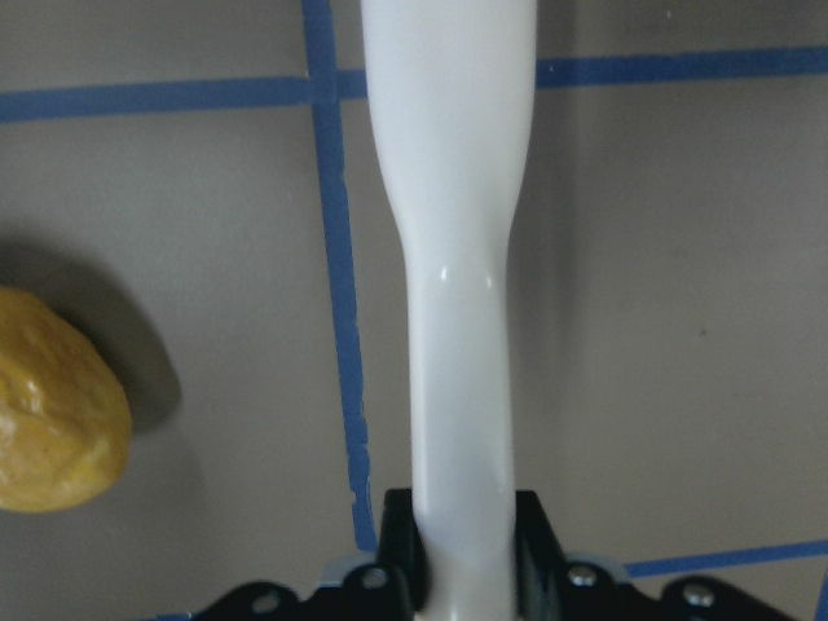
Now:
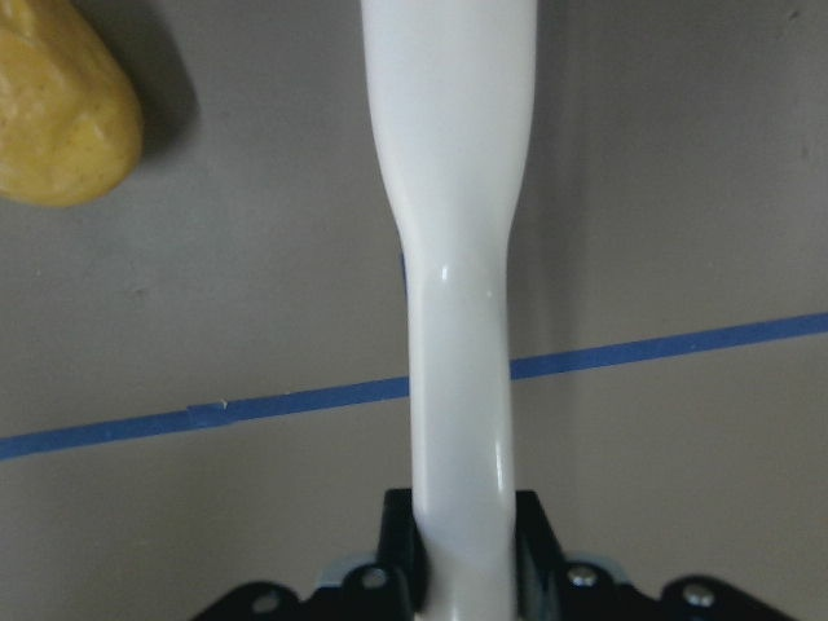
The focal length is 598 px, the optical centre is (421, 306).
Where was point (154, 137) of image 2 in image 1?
[140, 423]
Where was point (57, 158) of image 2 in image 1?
[57, 490]
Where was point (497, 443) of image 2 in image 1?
moved
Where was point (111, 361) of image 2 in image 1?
[91, 585]
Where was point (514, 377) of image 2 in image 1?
hidden
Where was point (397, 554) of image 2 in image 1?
on the gripper
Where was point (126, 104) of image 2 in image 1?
[117, 432]
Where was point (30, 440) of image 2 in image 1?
out of view
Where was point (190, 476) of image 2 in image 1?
out of view
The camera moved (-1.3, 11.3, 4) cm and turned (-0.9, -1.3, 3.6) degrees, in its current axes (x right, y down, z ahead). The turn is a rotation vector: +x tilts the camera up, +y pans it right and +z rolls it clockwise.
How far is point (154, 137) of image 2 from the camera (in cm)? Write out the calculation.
Match in image 1: (140, 423)
Lens distortion: small
Corrected for the turn = (140, 423) rotated by (0.9, 1.3, -3.6) degrees = (165, 429)
Parallax in y = 429 − 137 = 292 px
Pixels from centre = 429 − 306 = 123 px
Depth = (focal length × move down − pixels from centre × move ahead) ÷ parallax = (598 × 11.3 − 123 × 4) ÷ 292 = (6757.4 − 492) ÷ 292 = 6265.4 ÷ 292 = 21.5 cm
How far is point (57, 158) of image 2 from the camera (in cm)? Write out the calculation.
Match in image 1: (57, 490)
Lens distortion: small
Corrected for the turn = (57, 490) rotated by (0.9, 1.3, -3.6) degrees = (89, 499)
Parallax in y = 499 − 158 = 341 px
Pixels from centre = 499 − 306 = 193 px
Depth = (focal length × move down − pixels from centre × move ahead) ÷ parallax = (598 × 11.3 − 193 × 4) ÷ 341 = (6757.4 − 772) ÷ 341 = 5985.4 ÷ 341 = 17.6 cm
